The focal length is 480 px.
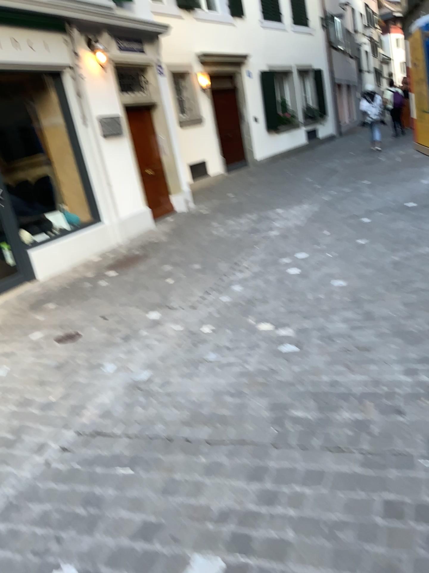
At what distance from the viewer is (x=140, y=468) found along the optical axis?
2088 millimetres

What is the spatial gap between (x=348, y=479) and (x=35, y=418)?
182 centimetres

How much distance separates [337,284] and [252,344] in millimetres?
1053

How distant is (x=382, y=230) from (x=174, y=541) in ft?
12.8

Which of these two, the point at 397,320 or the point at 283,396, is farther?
the point at 397,320

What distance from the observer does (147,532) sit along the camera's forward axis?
67.1 inches

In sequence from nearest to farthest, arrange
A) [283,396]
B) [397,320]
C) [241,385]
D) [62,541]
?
[62,541] → [283,396] → [241,385] → [397,320]

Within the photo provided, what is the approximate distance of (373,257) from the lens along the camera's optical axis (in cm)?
411

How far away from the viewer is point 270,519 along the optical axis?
1.63m

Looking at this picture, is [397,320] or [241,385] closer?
[241,385]

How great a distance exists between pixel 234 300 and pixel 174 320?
53cm

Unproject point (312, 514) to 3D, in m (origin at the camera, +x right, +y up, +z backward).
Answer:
(0.33, -0.79, -1.60)

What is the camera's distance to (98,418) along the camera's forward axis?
2592 mm

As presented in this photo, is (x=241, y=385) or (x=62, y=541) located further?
(x=241, y=385)

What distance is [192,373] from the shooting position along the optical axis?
2.84 metres

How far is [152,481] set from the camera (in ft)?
6.50

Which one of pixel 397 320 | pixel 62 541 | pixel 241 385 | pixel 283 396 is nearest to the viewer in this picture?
pixel 62 541

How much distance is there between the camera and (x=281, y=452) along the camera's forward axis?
1.96 m

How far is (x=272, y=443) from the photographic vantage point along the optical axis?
2.03 metres

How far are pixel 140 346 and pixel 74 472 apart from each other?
1.31m

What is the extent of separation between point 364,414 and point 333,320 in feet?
3.56

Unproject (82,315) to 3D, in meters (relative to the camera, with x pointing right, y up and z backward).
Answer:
(-1.19, -0.32, -4.36)

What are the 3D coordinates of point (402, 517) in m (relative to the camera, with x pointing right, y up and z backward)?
(0.60, -0.75, -1.51)
